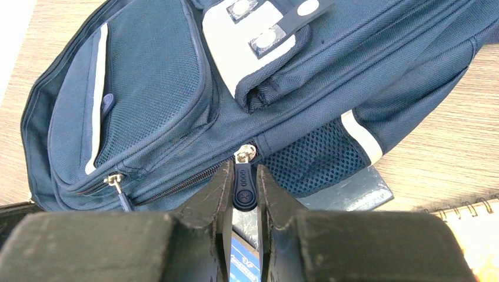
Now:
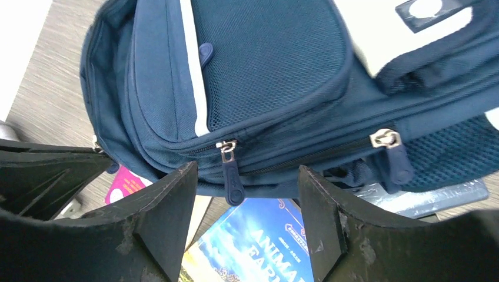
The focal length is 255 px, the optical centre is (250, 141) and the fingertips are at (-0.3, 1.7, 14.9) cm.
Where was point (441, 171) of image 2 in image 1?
[313, 179]
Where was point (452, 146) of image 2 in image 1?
[319, 155]
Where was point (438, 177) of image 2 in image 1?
[311, 184]
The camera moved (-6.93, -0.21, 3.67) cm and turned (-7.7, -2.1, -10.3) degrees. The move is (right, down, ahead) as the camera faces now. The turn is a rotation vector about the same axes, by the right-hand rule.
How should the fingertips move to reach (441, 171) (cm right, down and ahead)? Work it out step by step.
Match in image 1: (313, 179)
Lens distortion: small
With the camera's turn undone = (313, 179) rotated by (7.7, 2.1, 10.3) degrees = (317, 156)
Disparity in x = 317 - 441 = -124 px
Pixels from centre = 317 - 250 = 67 px
Depth = (focal length * move right - pixels from centre * move ahead) / disparity = (255 * (-6.93) - 67 * 3.67) / (-124) = (-1767.15 - 245.89) / (-124) = -2013.04 / (-124) = 16.2 cm
Right of the camera = (x - centre x) * depth / focal length = (441 - 250) * 16.2 / 255 = 12.1 cm
Down from the camera = (y - centre y) * depth / focal length = (171 - 141) * 16.2 / 255 = 1.9 cm
Offset = (right, down, depth) - fingertips = (12.1, 1.9, 16.2) - (-0.3, 1.7, 14.9) = (12.4, 0.2, 1.3) cm
If I closed now, would that point be between the fingertips? no
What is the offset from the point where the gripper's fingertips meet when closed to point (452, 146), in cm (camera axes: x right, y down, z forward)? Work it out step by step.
Match in image 1: (319, 155)
Lens distortion: small
With the camera's turn undone = (319, 155) rotated by (7.7, 2.1, 10.3) degrees = (328, 134)
Disparity in x = 328 - 452 = -124 px
Pixels from centre = 328 - 250 = 78 px
Depth = (focal length * move right - pixels from centre * move ahead) / disparity = (255 * (-6.93) - 78 * 3.67) / (-124) = (-1767.15 - 286.26) / (-124) = -2053.41 / (-124) = 16.6 cm
Right of the camera ≈ 13.3 cm
Down from the camera ≈ 0.3 cm
Offset = (right, down, depth) - fingertips = (13.3, 0.3, 16.6) - (-0.3, 1.7, 14.9) = (13.6, -1.4, 1.7) cm
If I closed now, would that point be between the fingertips? no
